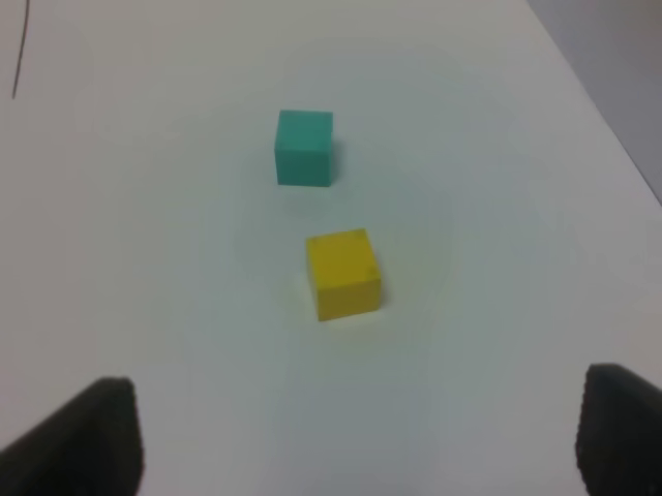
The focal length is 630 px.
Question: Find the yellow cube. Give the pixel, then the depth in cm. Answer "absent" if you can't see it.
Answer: (343, 274), 39.6 cm

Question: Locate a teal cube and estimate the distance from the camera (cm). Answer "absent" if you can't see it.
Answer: (304, 147), 47.1 cm

